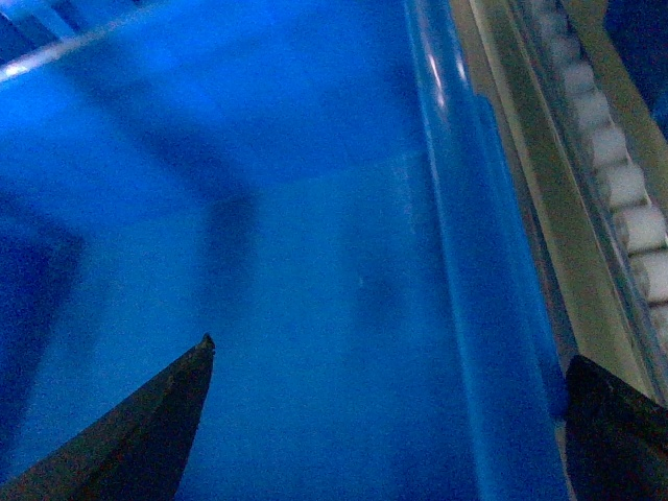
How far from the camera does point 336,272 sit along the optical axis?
0.302m

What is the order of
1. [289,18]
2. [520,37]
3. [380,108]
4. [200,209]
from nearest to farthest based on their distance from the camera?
1. [289,18]
2. [380,108]
3. [200,209]
4. [520,37]

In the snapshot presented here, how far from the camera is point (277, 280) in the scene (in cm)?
31.4

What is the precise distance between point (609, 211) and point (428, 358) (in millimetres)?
166

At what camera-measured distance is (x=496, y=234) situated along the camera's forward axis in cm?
9.3

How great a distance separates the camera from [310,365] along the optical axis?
27.6 centimetres

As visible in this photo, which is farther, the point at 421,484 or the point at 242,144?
the point at 242,144

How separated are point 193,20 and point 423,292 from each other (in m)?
0.208

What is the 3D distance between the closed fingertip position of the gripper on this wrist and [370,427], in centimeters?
16.7

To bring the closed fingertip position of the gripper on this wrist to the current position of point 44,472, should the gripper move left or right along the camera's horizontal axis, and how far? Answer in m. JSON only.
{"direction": "left", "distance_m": 0.053}

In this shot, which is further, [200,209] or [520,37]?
[520,37]

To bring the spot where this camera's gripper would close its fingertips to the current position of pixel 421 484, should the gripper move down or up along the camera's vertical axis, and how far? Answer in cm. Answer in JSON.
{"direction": "down", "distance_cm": 9.9}

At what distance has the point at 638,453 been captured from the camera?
7.1 cm

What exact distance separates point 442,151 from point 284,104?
0.168m

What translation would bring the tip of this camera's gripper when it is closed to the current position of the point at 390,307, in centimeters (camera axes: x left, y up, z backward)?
(-2.4, -1.0, -18.2)

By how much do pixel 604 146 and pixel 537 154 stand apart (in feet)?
0.152

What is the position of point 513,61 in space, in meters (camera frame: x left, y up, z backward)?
(-0.161, 0.186, -0.388)

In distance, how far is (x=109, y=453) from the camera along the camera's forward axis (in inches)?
2.62

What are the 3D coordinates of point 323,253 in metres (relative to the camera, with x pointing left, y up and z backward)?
(0.013, 0.004, -0.305)

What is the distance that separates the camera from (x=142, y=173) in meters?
0.307

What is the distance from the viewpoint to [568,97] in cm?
34.4

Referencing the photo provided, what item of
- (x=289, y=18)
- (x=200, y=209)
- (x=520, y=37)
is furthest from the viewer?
(x=520, y=37)

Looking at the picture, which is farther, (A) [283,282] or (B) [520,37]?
(B) [520,37]

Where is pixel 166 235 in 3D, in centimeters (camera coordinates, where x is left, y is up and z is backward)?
(14.2, 1.9, -33.7)

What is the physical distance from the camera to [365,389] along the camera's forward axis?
0.261 meters

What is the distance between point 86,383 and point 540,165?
0.410 m

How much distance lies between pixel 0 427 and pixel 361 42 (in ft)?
1.238
